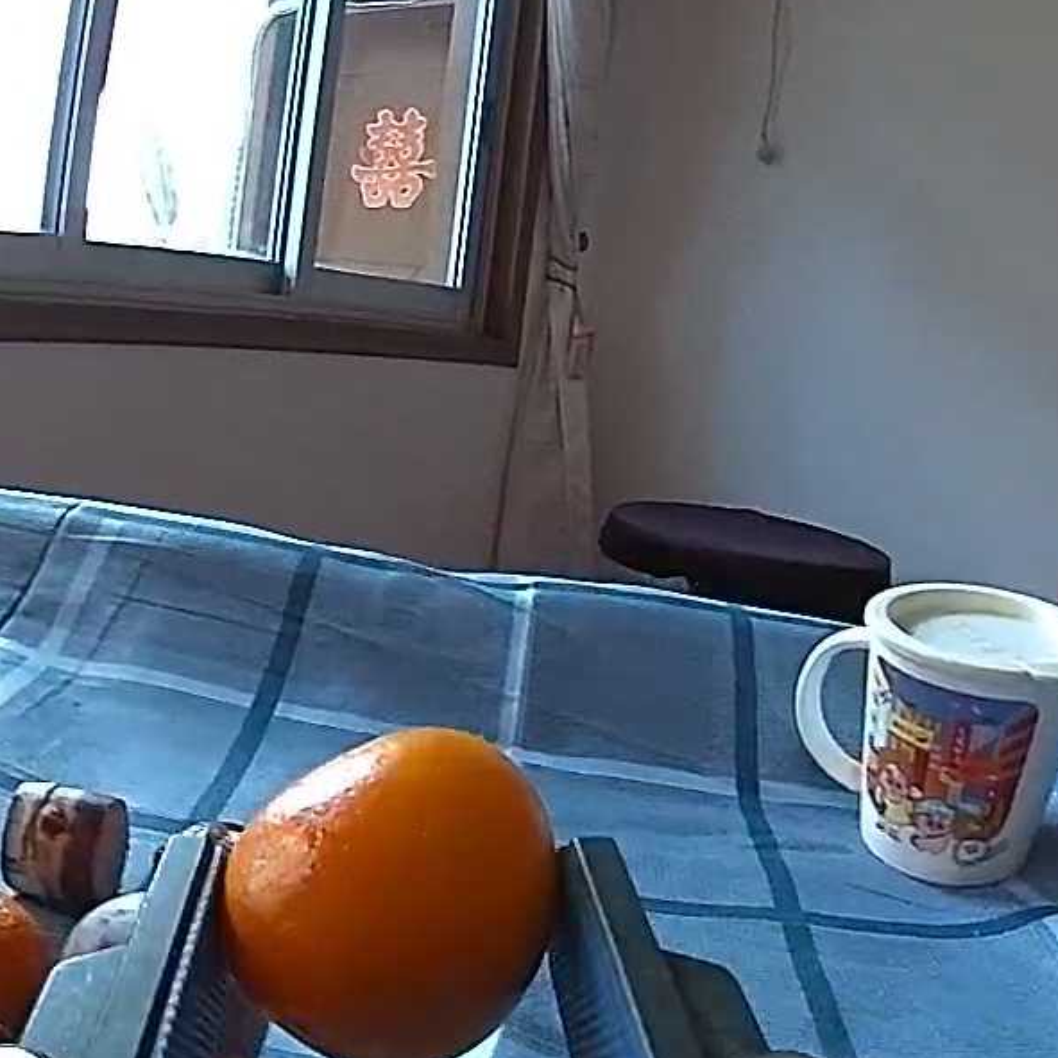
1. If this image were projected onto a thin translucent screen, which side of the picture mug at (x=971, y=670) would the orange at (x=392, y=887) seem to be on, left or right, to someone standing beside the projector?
left
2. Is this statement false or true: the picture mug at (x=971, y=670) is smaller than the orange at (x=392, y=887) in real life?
false
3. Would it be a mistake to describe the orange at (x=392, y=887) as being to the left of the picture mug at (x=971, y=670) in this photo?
no
